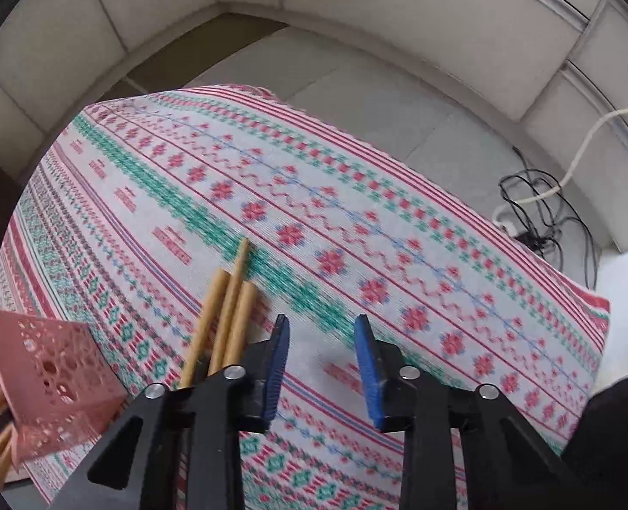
Q1. Give the depth of the point at (203,127) relative to the camera. Round it.
A1. 18 centimetres

Q2. Depth-wise, which is further back, the point at (124,203) or the point at (203,314)?
A2. the point at (124,203)

Q3. Estimate the distance between the camera and the point at (346,183). Round it.
A3. 16 centimetres

Q4. What distance is the point at (234,68) from the camera at? Round it.
A4. 57 centimetres

Q5. From where this photo was taken, how far away is the point at (325,283)? Round it.
A5. 15 centimetres

Q6. Checking: how far is the point at (238,162) from my camera right now? Round it.
A6. 17 centimetres

Q7. What's the spatial distance between the point at (346,183) and the point at (234,68)? Round it.
A7. 67 centimetres

